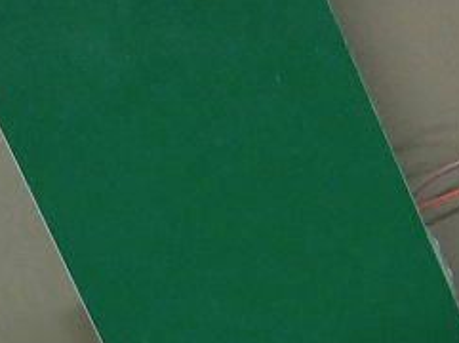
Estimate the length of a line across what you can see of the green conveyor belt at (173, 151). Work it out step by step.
Real size ≈ 14.5 cm
Opposite edges: (43, 210), (355, 69)
Size in pixels = √((355 − 43)² + (210 − 69)²) = 342 px
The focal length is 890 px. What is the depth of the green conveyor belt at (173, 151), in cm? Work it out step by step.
Depth = focal length × real size ÷ size in pixels = 890 × 14.5 ÷ 342 = 37.7 cm
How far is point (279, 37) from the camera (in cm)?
37.2
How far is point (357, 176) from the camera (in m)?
0.378
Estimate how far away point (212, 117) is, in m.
0.376
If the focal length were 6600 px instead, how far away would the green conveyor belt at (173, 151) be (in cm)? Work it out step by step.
Depth = focal length × real size ÷ size in pixels = 6600 × 14.5 ÷ 342 = 279.8 cm
